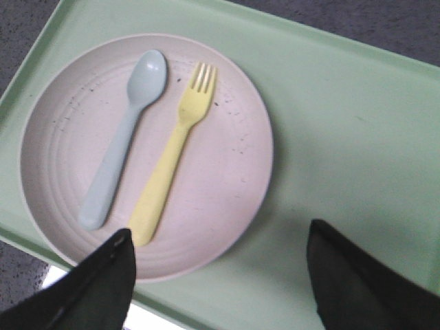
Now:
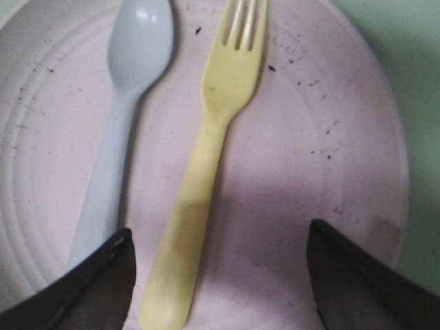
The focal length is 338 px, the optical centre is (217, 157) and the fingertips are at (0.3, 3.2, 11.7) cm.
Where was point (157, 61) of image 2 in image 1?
[154, 92]
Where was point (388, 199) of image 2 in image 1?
[264, 171]
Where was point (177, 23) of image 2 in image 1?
[168, 74]
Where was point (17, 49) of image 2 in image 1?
[75, 76]
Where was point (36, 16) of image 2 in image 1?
[89, 59]
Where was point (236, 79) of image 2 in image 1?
[196, 106]
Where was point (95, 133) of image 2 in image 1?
[112, 127]
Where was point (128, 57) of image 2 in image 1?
[138, 88]
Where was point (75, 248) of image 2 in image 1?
[90, 193]
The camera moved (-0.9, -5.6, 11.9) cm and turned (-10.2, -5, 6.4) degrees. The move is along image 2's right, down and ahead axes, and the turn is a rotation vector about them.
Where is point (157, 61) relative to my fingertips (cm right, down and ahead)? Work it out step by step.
Same point in image 1: (154, 92)
Lens distortion: small
Corrected for the turn = (154, 92) rotated by (10.2, 5, -6.4) degrees = (171, 34)
Parallax in y = 34 − 61 = -27 px
Pixels from centre = 34 − 157 = -123 px
Depth = (focal length × move down − pixels from centre × move ahead) ÷ parallax = (338 × (-5.6) − (-123) × 11.9) ÷ (-27) = (-1892.8 − (-1463.7)) ÷ (-27) = -429.1 ÷ (-27) = 15.9 cm
Right of the camera = (x − centre x) × depth ÷ focal length = (157 − 217) × 15.9 ÷ 338 = -2.8 cm
Down from the camera = (y − centre y) × depth ÷ focal length = (61 − 157) × 15.9 ÷ 338 = -4.5 cm
From the fingertips = (right, down, depth) − fingertips = (-2.8, -4.5, 15.9) − (0.3, 3.2, 11.7) = (-3.1, -7.7, 4.2) cm
Would the fingertips close on that exact spot? no
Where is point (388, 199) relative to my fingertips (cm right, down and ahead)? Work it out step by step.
Same point in image 1: (264, 171)
Lens distortion: small
Corrected for the turn = (264, 171) rotated by (10.2, 5, -6.4) degrees = (293, 103)
Parallax in y = 103 − 199 = -96 px
Pixels from centre = 103 − 157 = -54 px
Depth = (focal length × move down − pixels from centre × move ahead) ÷ parallax = (338 × (-5.6) − (-54) × 11.9) ÷ (-96) = (-1892.8 − (-642.6)) ÷ (-96) = -1250.2 ÷ (-96) = 13.0 cm
Right of the camera = (x − centre x) × depth ÷ focal length = (388 − 217) × 13.0 ÷ 338 = 6.6 cm
Down from the camera = (y − centre y) × depth ÷ focal length = (199 − 157) × 13.0 ÷ 338 = 1.6 cm
From the fingertips = (right, down, depth) − fingertips = (6.6, 1.6, 13.0) − (0.3, 3.2, 11.7) = (6.3, -1.6, 1.3) cm
Would the fingertips close on that exact spot? no
